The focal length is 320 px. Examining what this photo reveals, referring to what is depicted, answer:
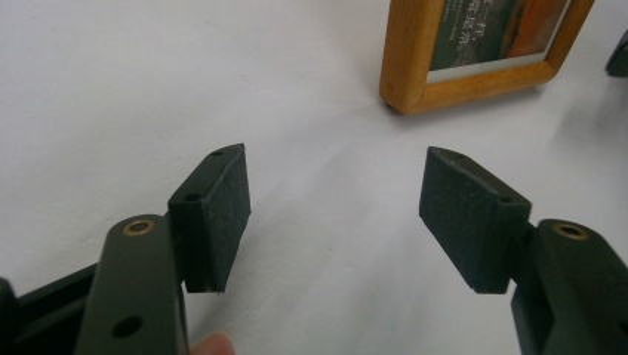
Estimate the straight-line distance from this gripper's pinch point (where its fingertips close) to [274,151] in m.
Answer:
0.041

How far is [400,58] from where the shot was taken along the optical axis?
0.148m

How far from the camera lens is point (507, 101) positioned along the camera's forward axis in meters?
0.197

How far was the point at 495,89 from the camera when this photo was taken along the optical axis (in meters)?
0.175

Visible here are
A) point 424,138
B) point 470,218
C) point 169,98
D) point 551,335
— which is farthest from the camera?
point 424,138

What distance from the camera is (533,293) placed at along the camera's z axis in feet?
0.213

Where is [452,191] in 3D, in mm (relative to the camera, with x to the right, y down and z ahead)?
(38, 4, 87)

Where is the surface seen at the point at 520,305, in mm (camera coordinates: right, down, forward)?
(44, 27, 68)

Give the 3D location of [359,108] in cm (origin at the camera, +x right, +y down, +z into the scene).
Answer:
(2.3, -3.6, 16.6)

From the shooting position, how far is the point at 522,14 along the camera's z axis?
161mm

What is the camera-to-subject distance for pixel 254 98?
15.4 cm

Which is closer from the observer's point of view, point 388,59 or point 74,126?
point 74,126

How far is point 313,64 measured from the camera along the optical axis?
17.4 cm

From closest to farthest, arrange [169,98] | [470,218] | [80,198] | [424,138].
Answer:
[470,218], [80,198], [169,98], [424,138]

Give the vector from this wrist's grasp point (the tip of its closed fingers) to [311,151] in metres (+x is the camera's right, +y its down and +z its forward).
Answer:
(-0.006, -0.007, 0.038)

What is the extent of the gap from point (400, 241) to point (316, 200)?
0.039 m

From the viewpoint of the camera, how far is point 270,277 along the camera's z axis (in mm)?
115

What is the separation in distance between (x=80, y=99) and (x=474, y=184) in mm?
151

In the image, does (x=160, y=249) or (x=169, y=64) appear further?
(x=169, y=64)

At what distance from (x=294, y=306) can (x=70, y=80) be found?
132mm

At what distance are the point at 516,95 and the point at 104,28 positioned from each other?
0.771 ft

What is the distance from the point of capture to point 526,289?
0.220 ft

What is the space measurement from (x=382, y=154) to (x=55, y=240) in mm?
132

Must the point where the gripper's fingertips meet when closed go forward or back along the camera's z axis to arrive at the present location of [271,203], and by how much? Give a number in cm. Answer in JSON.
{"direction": "forward", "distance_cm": 2.1}

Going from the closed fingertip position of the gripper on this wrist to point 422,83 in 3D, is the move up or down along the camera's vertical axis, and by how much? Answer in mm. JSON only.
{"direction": "up", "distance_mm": 40}

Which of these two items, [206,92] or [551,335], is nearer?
[551,335]
